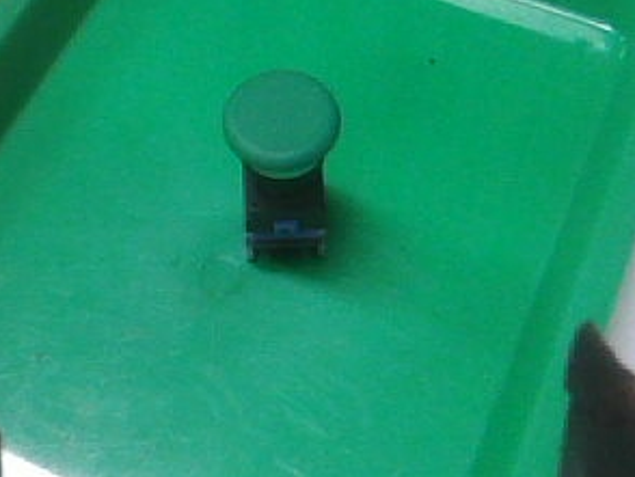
the green button, width
Measure in centimetres. Return JSON.
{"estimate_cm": 3.6}
What is the Euclidean distance between the green button near (281, 119) and the green tray near (281, 467) (centimetres)? Return JSON.
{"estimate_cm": 11.7}
